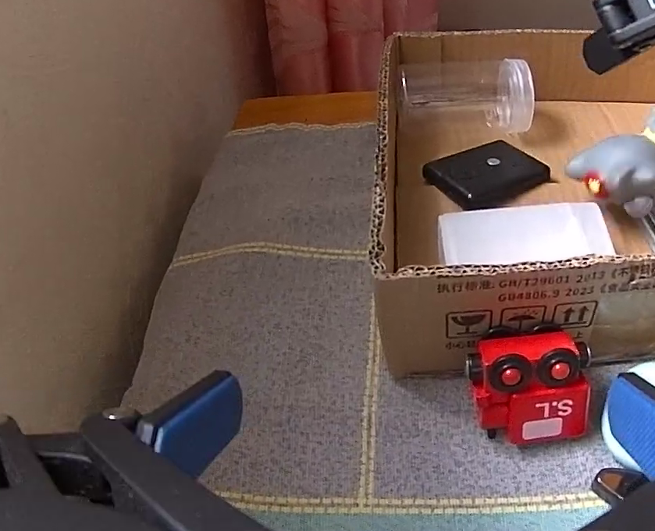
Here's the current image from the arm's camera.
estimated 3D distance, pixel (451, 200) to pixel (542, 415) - 155 mm
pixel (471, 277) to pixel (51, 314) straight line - 210 mm
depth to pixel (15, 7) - 233 mm
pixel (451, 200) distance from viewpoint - 347 mm
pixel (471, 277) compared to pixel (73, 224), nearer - pixel (471, 277)
